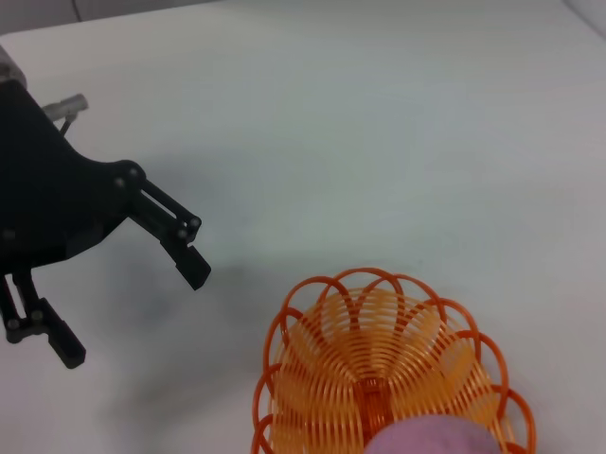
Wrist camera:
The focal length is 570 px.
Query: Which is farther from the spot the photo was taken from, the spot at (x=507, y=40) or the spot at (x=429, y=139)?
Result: The spot at (x=507, y=40).
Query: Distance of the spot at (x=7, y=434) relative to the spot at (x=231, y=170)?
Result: 23.6cm.
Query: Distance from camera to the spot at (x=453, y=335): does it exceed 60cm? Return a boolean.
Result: False
